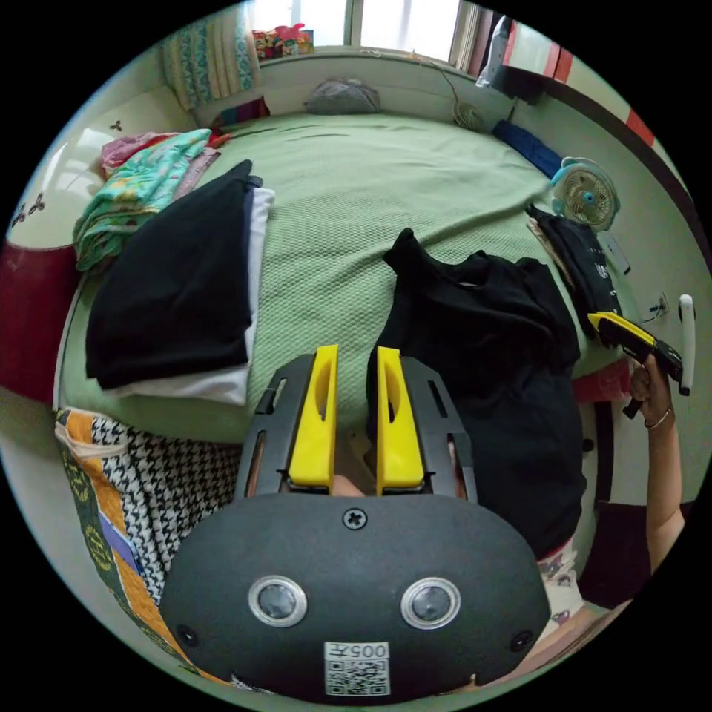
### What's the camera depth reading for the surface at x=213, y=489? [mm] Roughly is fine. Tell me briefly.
Estimated at 399 mm.

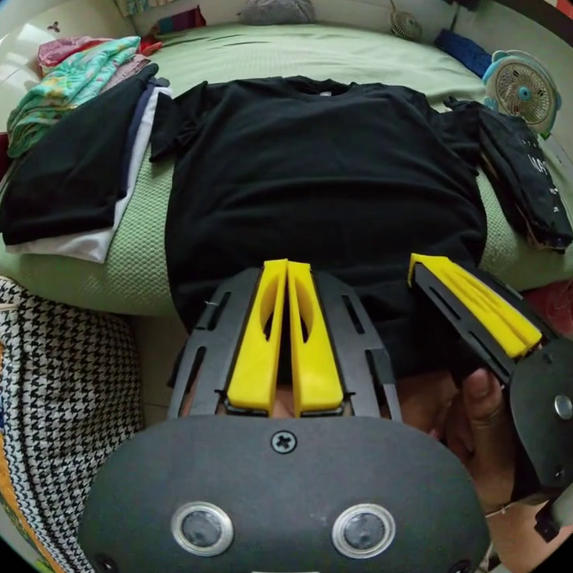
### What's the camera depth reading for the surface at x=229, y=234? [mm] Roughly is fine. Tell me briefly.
Estimated at 260 mm.

